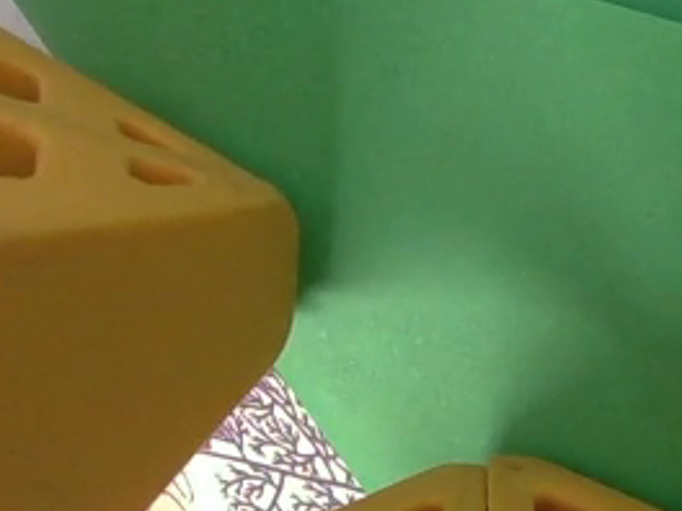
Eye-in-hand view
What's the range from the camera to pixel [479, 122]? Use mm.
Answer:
81 mm
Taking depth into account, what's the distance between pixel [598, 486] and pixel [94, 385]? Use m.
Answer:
0.041 m
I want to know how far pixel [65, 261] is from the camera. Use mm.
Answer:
66 mm
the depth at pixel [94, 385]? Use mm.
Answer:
72 mm
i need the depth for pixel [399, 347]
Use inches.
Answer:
3.7 in
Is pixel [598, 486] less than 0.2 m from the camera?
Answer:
yep
